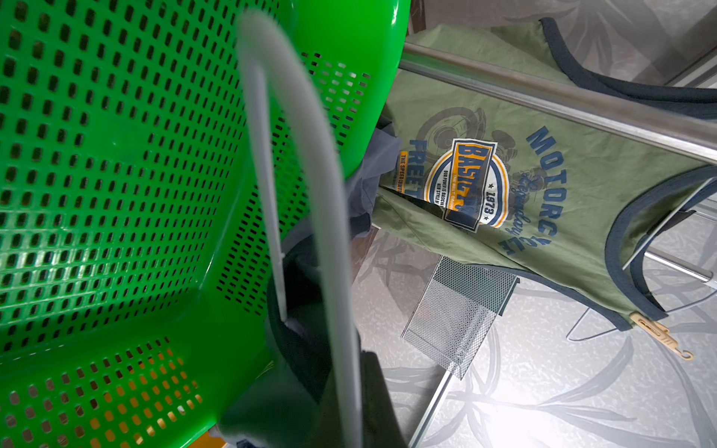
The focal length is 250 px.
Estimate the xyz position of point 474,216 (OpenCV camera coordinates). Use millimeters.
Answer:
(189, -10, 407)

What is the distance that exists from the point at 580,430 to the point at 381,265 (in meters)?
0.647

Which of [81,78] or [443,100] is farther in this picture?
[443,100]

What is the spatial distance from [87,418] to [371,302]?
73.4 centimetres

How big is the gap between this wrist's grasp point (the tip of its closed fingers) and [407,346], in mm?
790

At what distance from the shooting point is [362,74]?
0.723ft

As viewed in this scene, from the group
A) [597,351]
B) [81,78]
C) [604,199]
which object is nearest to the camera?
[81,78]

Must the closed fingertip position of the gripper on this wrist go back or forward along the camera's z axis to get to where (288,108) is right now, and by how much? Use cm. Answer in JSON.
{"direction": "back", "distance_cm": 4.7}

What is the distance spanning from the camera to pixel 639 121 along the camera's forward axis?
0.181 m

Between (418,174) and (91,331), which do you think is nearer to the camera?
(91,331)

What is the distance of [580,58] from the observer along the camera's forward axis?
0.418m

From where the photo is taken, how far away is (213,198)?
23.0 centimetres

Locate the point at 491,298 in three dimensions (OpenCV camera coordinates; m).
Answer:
(0.340, 0.178, 0.635)

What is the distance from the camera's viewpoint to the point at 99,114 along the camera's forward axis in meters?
0.143

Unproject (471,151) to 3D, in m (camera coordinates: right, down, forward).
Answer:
(0.177, -0.104, 0.387)

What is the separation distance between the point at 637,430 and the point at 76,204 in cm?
107.9

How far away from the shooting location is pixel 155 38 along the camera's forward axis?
150 millimetres

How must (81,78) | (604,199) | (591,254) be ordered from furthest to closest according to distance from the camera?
(591,254), (604,199), (81,78)

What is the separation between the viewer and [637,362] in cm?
61.8

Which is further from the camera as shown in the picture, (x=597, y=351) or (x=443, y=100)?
(x=597, y=351)

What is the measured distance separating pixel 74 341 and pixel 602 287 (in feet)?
2.032

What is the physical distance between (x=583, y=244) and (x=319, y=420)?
464 millimetres

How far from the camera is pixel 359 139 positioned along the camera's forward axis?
22.5 cm

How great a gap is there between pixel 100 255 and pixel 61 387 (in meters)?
0.084

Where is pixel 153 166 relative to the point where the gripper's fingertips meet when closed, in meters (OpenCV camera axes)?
(-0.144, -0.088, 0.082)

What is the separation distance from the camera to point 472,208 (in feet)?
1.309

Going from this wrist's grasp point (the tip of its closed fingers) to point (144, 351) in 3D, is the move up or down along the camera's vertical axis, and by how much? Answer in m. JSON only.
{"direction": "down", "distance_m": 0.052}
